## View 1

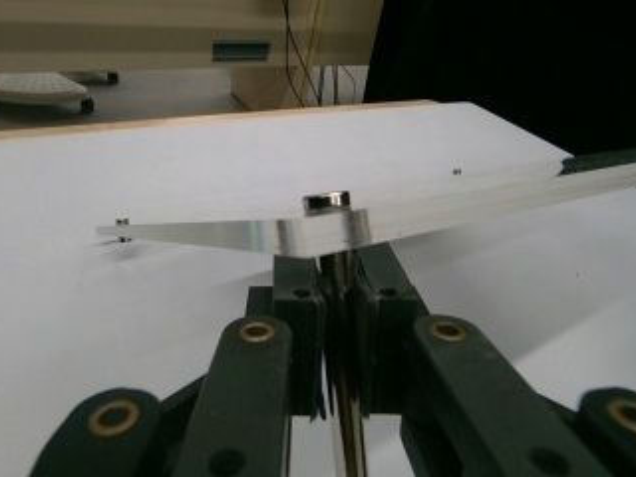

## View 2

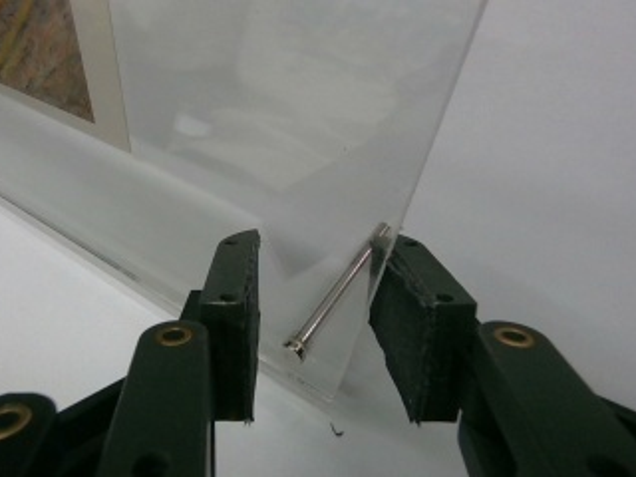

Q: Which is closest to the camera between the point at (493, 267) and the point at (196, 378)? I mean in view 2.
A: Closer: the point at (196, 378)
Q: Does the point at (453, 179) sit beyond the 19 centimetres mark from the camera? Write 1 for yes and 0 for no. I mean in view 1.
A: 1
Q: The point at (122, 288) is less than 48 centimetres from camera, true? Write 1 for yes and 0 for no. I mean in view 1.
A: 1
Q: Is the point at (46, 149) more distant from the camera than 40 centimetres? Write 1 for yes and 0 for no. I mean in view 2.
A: 0
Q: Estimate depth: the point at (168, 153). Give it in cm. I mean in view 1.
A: Its depth is about 36.0 centimetres.
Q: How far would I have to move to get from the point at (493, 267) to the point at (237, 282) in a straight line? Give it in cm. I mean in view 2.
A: My estimate is 11.1 centimetres.
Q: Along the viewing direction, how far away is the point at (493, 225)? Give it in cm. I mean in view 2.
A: The camera is 16.9 centimetres from the point at (493, 225).
